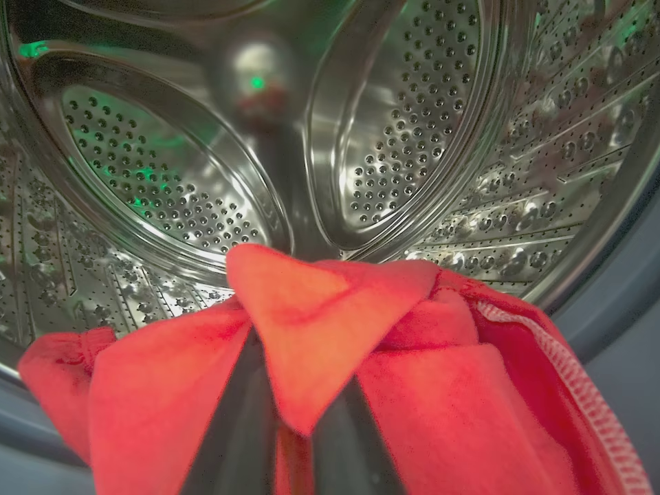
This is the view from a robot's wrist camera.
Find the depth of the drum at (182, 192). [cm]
Approximately 38.7 cm
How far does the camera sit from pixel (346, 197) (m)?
Approximately 0.418 m
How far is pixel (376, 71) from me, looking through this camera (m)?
Approximately 0.352 m
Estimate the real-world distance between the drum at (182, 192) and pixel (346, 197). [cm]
Approximately 19.8 cm
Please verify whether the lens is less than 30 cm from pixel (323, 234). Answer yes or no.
No
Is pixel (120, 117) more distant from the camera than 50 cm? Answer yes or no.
No
